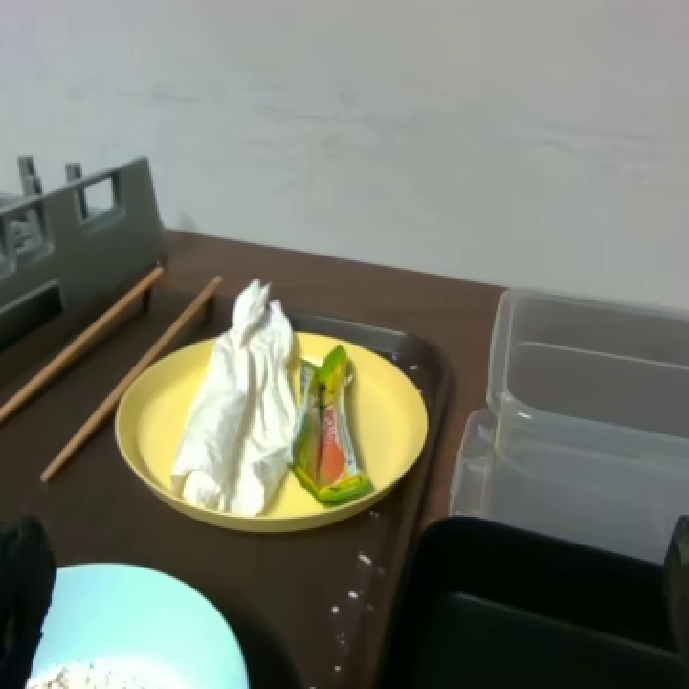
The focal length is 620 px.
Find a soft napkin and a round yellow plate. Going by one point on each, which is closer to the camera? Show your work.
Soft napkin: pixel (234, 450), depth ~ 34.1 cm
Round yellow plate: pixel (387, 412), depth ~ 39.3 cm
Compare the depths: 34.1 < 39.3
Closer to the camera: soft napkin
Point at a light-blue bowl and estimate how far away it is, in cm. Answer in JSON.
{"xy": [129, 615], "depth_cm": 23.8}
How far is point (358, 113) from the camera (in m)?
0.58
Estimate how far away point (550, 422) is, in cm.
24.9
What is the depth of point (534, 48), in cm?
51.0
